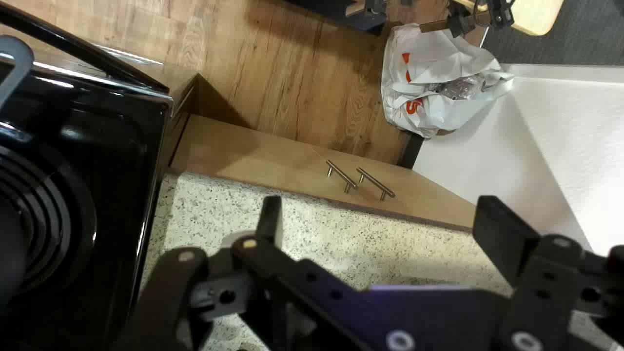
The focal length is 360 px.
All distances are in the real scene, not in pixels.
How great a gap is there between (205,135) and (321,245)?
0.506m

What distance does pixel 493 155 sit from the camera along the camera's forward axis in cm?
110.1

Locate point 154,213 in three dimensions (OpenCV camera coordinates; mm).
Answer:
(-212, 49, 474)

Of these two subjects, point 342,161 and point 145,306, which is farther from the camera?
point 342,161

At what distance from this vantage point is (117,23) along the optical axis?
1111 mm

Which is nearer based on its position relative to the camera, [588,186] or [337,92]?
[588,186]

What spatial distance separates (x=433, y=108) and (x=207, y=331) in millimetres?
1127

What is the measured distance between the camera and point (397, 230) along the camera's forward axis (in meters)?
0.598

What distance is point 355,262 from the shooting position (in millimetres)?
592

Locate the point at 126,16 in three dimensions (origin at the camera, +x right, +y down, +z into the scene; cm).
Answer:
(-58.3, -49.8, 111.1)

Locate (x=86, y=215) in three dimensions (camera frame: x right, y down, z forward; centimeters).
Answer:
(-25.6, 4.4, 40.2)

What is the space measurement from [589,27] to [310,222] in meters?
1.698

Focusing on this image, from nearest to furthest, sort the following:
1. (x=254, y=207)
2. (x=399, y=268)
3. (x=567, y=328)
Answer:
(x=567, y=328) → (x=254, y=207) → (x=399, y=268)

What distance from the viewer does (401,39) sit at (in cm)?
122.6

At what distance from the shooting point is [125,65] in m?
0.406

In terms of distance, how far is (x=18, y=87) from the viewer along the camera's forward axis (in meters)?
0.350

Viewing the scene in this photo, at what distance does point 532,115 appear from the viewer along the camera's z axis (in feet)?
3.254

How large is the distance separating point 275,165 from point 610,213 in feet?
2.445

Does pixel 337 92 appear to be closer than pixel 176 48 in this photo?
No

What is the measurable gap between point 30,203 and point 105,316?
16.4 cm

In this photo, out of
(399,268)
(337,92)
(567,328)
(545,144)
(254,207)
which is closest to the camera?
(567,328)

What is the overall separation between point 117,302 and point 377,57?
1207 mm

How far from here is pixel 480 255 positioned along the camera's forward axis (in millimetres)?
669
